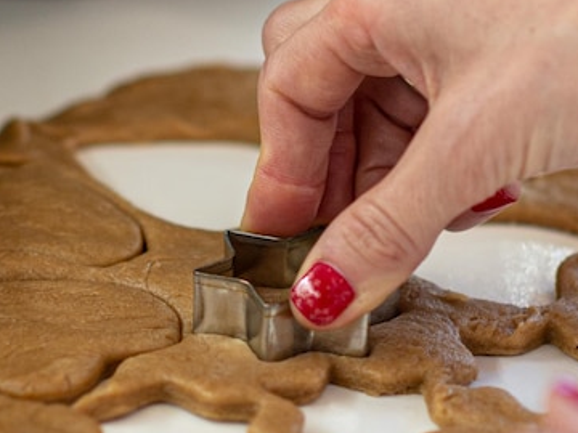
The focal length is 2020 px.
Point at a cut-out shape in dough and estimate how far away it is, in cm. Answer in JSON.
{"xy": [53, 331], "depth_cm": 52.0}
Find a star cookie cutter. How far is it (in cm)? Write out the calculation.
Pixel: (265, 299)
Edge pixels: (198, 268), (366, 353)
Apparent span = sqrt((366 - 198)^2 + (353 - 268)^2) = 188 px
True span: about 4.9 cm
Distance from the camera = focal length * true span / apparent span = 2020 * 4.9 / 188 = 52.6 cm
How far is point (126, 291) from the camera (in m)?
0.547
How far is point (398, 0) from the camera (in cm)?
50.5
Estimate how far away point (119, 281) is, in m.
0.555
